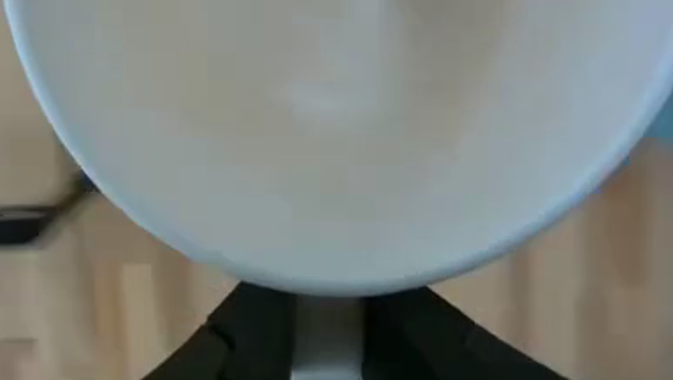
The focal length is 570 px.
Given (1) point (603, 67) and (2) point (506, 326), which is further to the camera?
(2) point (506, 326)

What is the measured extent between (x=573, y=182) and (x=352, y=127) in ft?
0.116

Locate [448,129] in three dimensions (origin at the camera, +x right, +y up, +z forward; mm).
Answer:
(18, 10, 94)

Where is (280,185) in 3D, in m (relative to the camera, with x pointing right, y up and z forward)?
(-0.009, 0.001, 0.088)

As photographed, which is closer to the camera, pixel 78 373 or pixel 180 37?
pixel 180 37

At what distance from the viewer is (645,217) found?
366 millimetres

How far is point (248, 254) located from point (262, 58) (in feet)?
0.121

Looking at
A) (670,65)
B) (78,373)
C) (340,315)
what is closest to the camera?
(670,65)

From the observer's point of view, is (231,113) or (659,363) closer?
(231,113)

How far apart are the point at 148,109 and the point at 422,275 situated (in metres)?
0.046

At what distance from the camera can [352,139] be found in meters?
0.096

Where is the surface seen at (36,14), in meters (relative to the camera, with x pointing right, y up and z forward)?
(-0.039, 0.023, 0.069)

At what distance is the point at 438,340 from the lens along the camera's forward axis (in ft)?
0.239

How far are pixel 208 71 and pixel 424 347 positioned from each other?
54mm

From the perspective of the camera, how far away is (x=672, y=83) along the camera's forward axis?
73mm

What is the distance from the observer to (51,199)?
7.70 inches

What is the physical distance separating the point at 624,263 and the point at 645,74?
1.093 feet

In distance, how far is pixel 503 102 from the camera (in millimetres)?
91

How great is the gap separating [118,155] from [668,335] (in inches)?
15.78

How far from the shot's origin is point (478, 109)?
0.093 metres

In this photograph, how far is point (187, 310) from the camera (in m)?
0.363

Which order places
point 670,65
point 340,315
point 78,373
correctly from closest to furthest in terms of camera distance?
1. point 670,65
2. point 340,315
3. point 78,373

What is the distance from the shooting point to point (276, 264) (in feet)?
0.253
